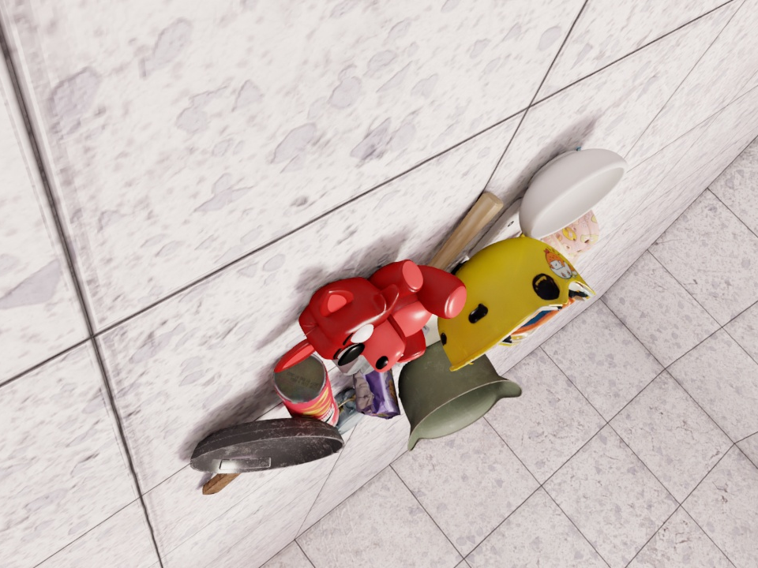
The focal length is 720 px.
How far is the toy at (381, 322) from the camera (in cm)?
84.1
